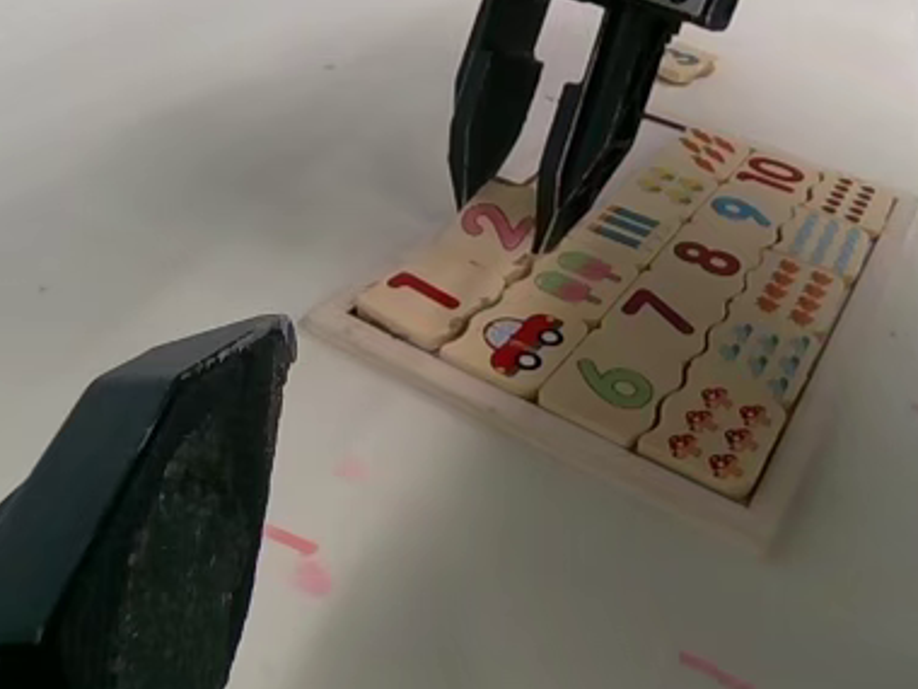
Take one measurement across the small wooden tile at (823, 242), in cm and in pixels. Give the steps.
Actual span ≈ 2.8 cm
Endpoints: (786, 226), (866, 261)
Span in the image = √((866 − 786)² + (261 − 226)²) = 87 px
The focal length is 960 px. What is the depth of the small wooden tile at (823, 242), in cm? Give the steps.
Distance from the camera = focal length × actual span ÷ span in the image = 960 × 2.8 ÷ 87 = 30.9 cm
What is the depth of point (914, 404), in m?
0.264
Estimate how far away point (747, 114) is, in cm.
42.0
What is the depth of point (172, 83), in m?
0.364
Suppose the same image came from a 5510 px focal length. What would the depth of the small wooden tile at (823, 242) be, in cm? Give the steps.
Distance from the camera = focal length × actual span ÷ span in the image = 5510 × 2.8 ÷ 87 = 177.3 cm
